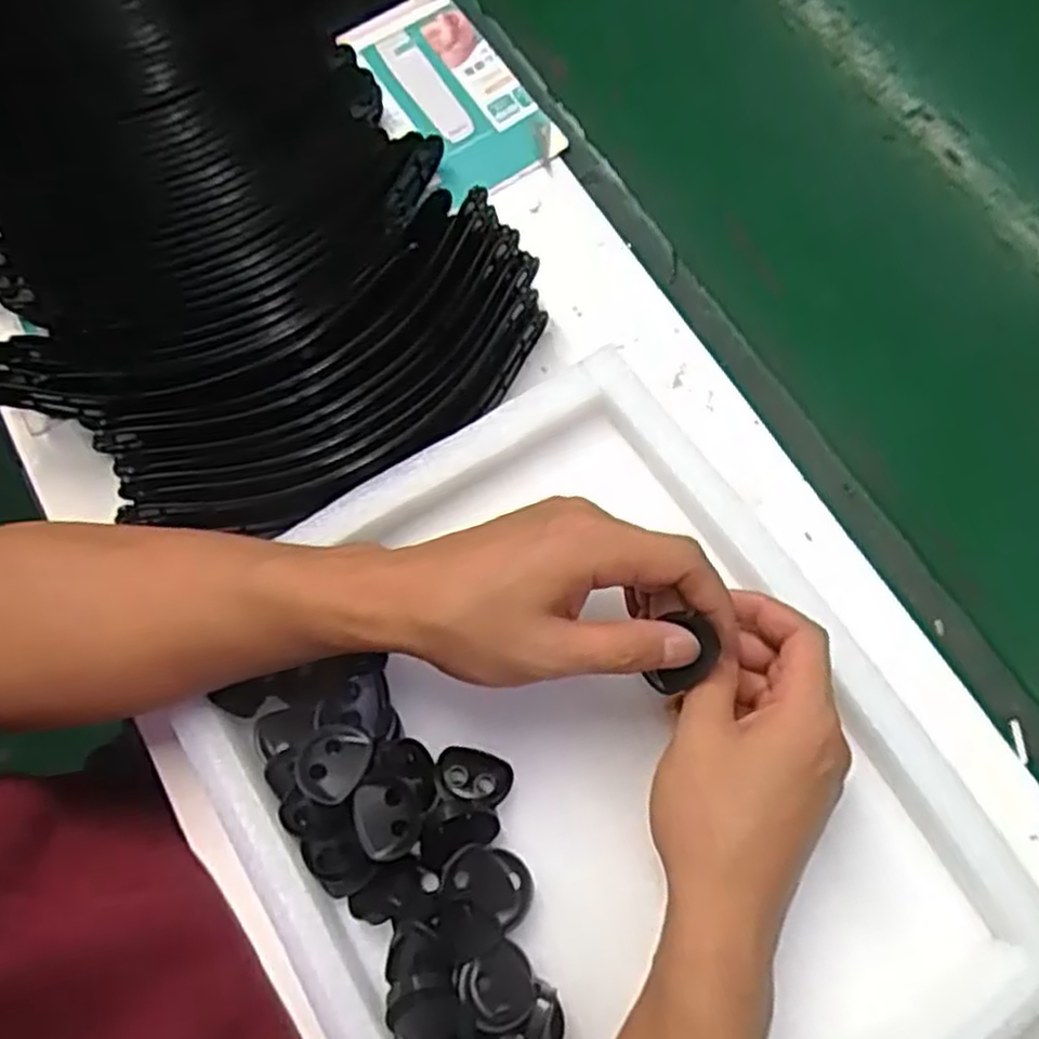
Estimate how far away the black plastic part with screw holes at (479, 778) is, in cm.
39.7
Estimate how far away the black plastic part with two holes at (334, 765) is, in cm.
38.5
